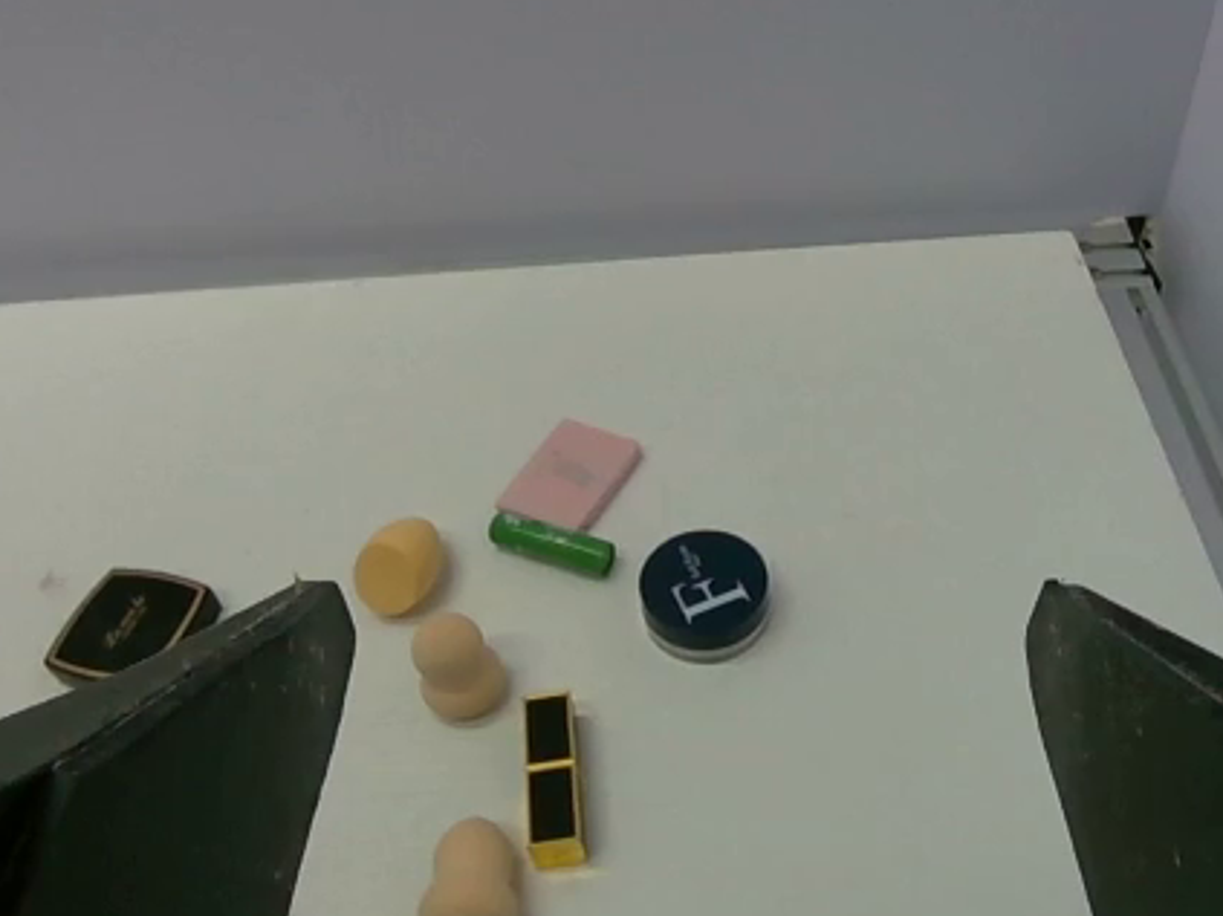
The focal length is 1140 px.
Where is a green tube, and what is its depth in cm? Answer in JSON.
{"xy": [565, 550], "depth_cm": 58.8}
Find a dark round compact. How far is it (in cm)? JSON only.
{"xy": [701, 579], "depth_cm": 55.2}
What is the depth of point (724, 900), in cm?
46.9
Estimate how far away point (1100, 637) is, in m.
0.122
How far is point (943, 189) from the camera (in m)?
0.773
